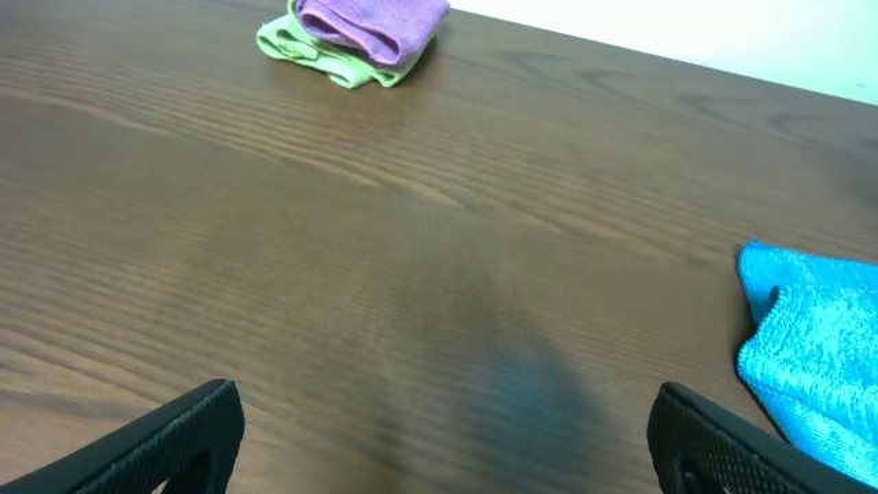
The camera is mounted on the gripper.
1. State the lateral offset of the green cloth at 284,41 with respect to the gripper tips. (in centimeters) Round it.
Close to 14 centimeters to the left.
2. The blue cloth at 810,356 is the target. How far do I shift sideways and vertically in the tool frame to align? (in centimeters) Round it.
The sideways and vertical offset from the gripper's axis to the blue cloth at 810,356 is 21 centimeters to the right and 9 centimeters down.
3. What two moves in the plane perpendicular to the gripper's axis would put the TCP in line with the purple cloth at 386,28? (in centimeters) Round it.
Shift 5 centimeters to the left and 7 centimeters up.
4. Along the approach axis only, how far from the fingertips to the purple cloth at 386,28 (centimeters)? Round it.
34 centimeters in the pointing direction.
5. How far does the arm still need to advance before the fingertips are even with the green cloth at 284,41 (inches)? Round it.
Still 14 inches.
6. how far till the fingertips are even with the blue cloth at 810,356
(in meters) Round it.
Close to 0.13 meters.
